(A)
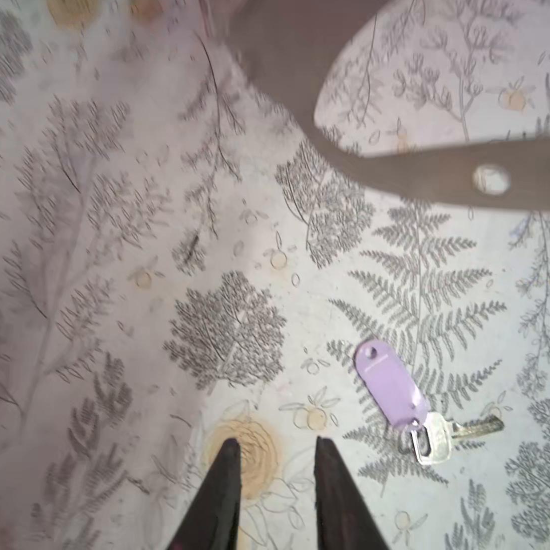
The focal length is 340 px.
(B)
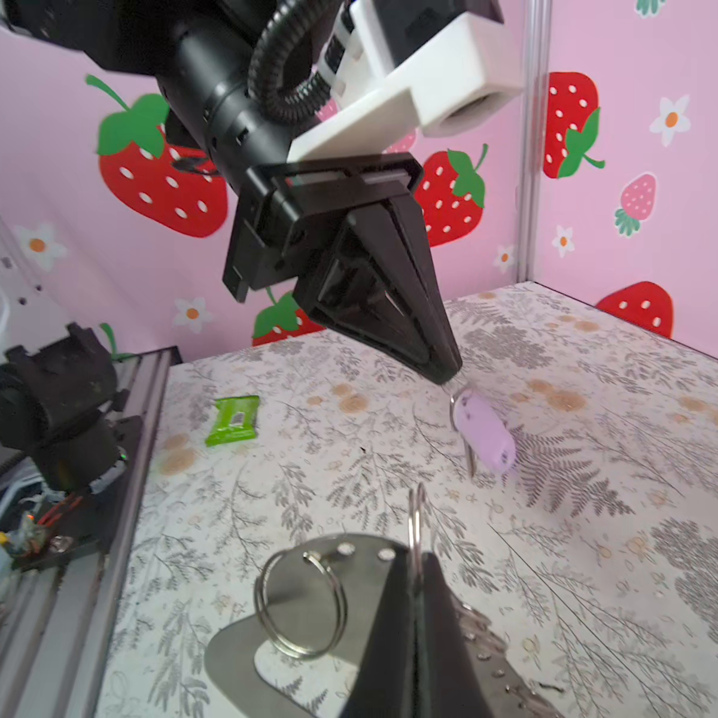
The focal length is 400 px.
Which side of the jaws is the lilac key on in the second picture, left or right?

Right.

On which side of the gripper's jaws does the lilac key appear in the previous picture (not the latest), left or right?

Right.

